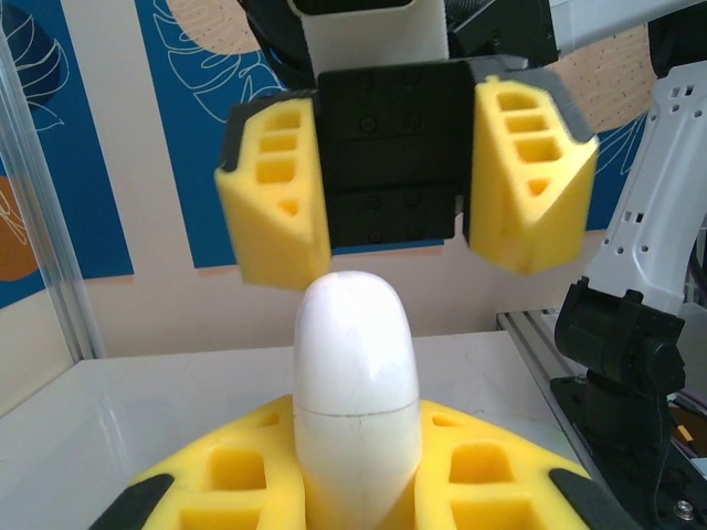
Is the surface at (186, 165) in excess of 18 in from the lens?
Yes.
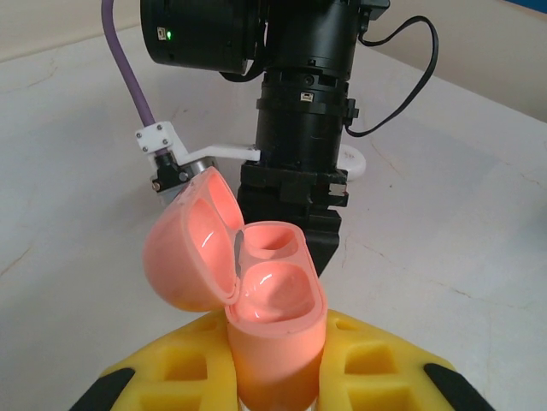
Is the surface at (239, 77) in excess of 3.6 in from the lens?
Yes.
